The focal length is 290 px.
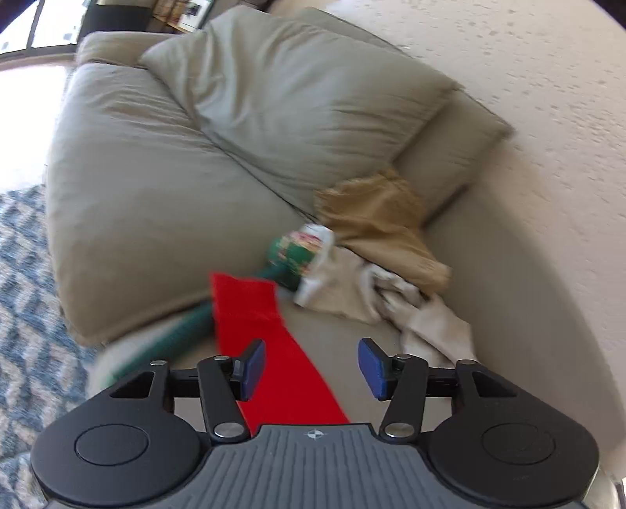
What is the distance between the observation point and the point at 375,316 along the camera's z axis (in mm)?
405

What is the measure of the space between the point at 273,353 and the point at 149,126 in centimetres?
49.5

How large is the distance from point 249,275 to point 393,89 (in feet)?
1.437

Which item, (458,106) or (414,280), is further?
(458,106)

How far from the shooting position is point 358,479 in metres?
0.044

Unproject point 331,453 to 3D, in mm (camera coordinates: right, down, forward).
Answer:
(3, 37, 51)

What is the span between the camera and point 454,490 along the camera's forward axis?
3.9 cm

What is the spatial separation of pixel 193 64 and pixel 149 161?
42.3cm

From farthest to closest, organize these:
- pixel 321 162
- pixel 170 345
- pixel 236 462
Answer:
pixel 321 162, pixel 170 345, pixel 236 462

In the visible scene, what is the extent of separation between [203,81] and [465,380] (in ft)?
2.508

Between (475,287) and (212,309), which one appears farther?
(475,287)

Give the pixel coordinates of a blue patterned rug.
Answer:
[24,282]

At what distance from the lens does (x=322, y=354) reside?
32.0 cm

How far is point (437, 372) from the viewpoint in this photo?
92 millimetres

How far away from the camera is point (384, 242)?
18.79 inches

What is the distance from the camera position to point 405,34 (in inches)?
25.31

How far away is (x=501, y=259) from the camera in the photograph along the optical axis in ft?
1.796

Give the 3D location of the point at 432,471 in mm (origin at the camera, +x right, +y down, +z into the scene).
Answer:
(23, 39, 44)
